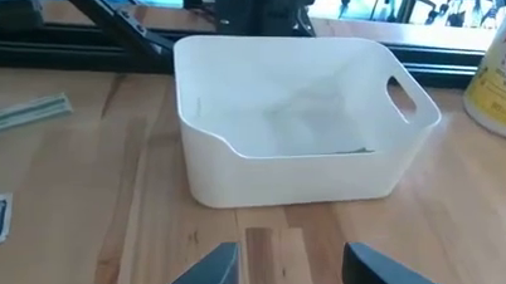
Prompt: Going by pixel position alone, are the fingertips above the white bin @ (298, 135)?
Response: No.

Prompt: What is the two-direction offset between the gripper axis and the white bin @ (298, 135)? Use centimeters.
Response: Shift 2.8 centimeters right and 3.5 centimeters down.

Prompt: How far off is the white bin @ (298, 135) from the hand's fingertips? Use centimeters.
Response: I'd put it at 29.9 centimeters.

